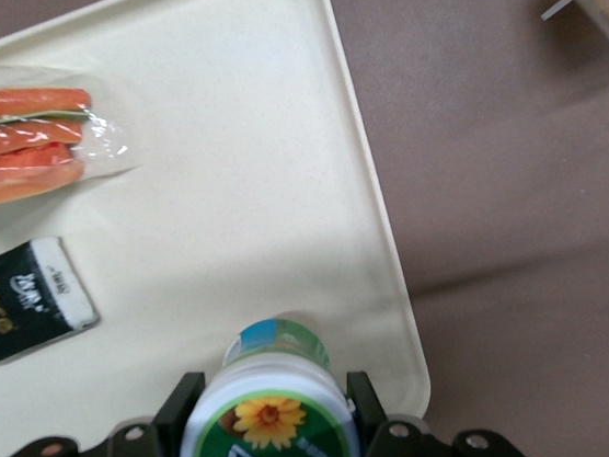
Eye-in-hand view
Distance (the cream-beige tray seen at [226, 198], the green gum seen at [271, 433]): 0.14m.
the cream-beige tray seen at [226, 198] z distance from camera: 0.23m.
depth at the green gum seen at [271, 433]: 0.12m.
the point at [523, 400] depth value: 0.23m.
the point at [459, 47]–the point at [4, 121] distance: 0.22m.
the point at [377, 195] to the point at [211, 424] dist: 0.14m.
dist the point at [406, 128] to the point at [154, 12]: 0.15m.
